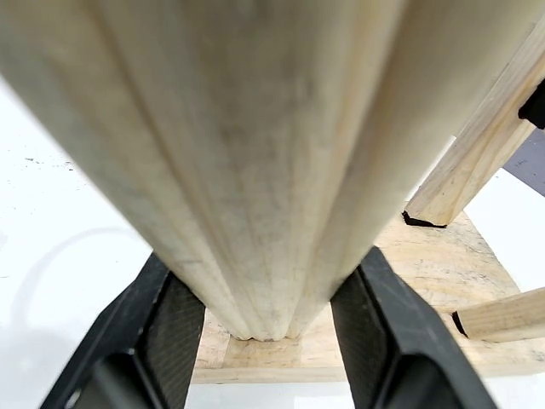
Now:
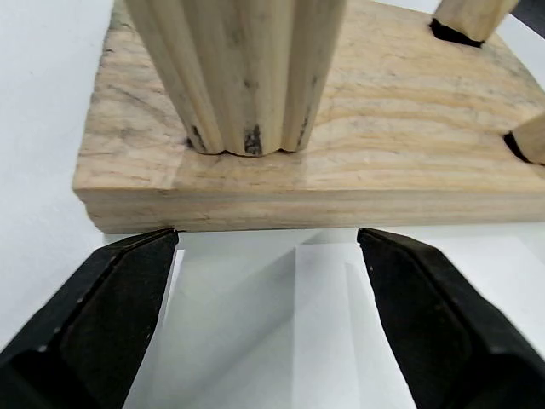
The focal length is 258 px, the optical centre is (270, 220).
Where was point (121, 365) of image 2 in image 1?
on the gripper
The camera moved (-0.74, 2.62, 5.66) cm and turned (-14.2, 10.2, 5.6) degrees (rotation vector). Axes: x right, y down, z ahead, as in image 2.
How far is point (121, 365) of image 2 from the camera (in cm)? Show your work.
Match in image 1: it moves with the camera, so can't triangulate
Estimated depth ≈ 6.4 cm
